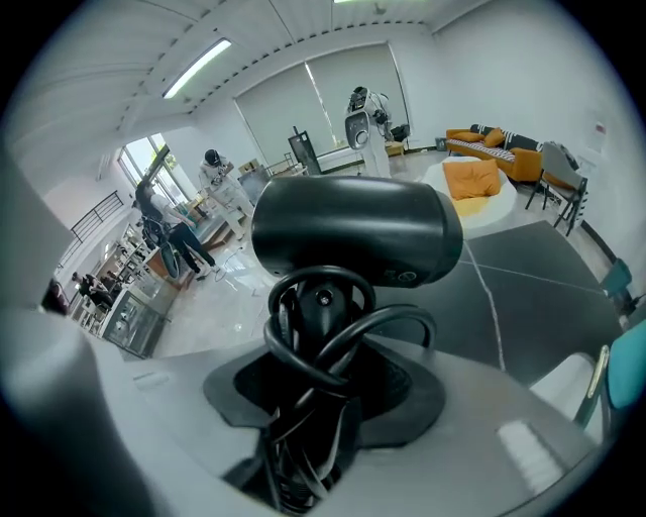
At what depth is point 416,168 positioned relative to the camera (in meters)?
2.191

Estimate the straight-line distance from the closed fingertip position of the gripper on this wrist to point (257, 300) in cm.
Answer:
143.2

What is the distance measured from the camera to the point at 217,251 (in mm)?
2513

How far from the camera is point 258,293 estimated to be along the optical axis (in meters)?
1.416

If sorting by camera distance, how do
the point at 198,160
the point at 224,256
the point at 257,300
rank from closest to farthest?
the point at 257,300, the point at 224,256, the point at 198,160

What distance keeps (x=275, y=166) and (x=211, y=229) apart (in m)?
2.141

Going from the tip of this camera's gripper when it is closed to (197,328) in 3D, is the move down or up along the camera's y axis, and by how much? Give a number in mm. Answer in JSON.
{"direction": "down", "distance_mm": 755}

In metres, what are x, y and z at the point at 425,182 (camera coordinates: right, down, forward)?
(0.968, -0.726, 1.201)

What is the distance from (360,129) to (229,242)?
2.728 metres

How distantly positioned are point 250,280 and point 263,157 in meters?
3.360

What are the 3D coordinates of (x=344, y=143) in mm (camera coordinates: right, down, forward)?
(502, -2676, 3050)

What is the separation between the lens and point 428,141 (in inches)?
102.75

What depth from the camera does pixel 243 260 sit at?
6.399 feet

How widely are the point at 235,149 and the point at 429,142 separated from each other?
4724 millimetres

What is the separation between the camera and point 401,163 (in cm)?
218.8

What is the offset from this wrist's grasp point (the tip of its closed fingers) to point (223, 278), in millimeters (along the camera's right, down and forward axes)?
(-1322, 205, 1721)

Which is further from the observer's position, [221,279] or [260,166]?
[260,166]

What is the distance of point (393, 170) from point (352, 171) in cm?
92.2

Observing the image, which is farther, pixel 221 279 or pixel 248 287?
pixel 221 279

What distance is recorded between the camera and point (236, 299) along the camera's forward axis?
4.834 feet

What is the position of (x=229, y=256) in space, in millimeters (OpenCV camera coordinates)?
(-1459, -30, 2173)

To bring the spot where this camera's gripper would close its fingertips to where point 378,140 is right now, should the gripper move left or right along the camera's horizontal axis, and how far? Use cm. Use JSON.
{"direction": "right", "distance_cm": 71.2}

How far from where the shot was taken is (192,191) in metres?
4.024

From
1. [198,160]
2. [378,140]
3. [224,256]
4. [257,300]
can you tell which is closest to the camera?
[257,300]

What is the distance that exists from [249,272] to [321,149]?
126.60 inches

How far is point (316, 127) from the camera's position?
2.811 m

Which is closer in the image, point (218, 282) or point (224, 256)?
point (218, 282)
